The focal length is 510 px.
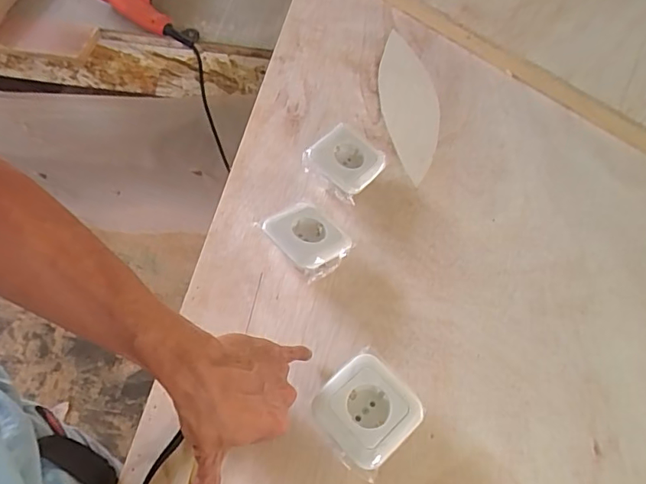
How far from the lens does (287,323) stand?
1.782 ft

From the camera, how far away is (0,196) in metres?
0.34

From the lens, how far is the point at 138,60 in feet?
3.04

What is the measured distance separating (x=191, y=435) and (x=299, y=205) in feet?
0.93

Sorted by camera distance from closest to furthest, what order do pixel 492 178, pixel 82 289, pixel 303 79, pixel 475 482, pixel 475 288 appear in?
pixel 82 289
pixel 475 482
pixel 475 288
pixel 492 178
pixel 303 79

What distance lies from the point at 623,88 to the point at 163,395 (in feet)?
2.30

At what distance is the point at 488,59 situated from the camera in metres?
0.78

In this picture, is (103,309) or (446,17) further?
(446,17)

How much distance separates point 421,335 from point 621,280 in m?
0.24

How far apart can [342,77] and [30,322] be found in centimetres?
108.6

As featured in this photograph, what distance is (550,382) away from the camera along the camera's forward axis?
1.682 ft

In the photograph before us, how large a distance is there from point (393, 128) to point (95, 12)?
608 mm

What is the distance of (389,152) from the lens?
68.1cm

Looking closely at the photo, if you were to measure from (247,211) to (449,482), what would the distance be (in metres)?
0.36

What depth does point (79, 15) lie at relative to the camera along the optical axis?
0.92 m

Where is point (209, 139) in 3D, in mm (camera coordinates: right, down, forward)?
(-238, -214, 1068)

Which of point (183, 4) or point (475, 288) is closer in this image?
point (475, 288)

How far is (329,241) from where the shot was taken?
0.56 m

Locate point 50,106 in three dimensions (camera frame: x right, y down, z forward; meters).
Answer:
(-0.565, -0.282, 1.064)

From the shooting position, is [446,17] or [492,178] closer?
[492,178]

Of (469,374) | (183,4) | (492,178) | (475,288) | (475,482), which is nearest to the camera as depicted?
(475,482)

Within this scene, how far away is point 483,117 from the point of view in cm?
71.9

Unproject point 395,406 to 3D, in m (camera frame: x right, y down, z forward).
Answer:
(0.065, 0.148, 0.461)
